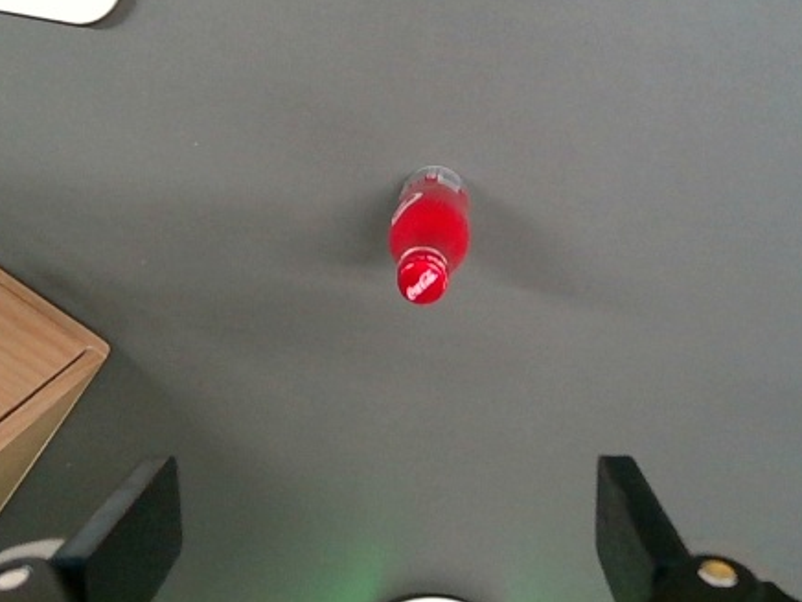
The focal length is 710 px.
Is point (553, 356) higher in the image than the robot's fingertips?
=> yes
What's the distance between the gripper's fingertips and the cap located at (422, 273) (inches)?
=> approx. 9 in
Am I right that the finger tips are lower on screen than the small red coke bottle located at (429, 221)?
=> yes
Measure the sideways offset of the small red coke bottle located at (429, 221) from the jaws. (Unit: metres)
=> right: 0.01 m
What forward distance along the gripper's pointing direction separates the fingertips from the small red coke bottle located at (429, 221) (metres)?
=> approx. 0.28 m
